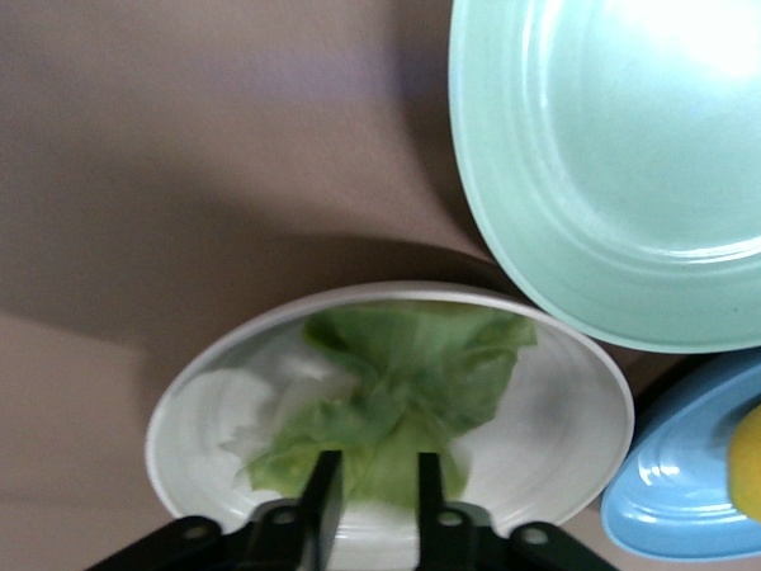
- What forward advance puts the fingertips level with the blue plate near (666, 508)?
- 0.109 m
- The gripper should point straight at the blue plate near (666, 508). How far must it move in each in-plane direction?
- right by 0.156 m, down by 0.061 m
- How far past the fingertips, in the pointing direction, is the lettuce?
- 0.022 m
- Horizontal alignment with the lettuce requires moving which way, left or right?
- right
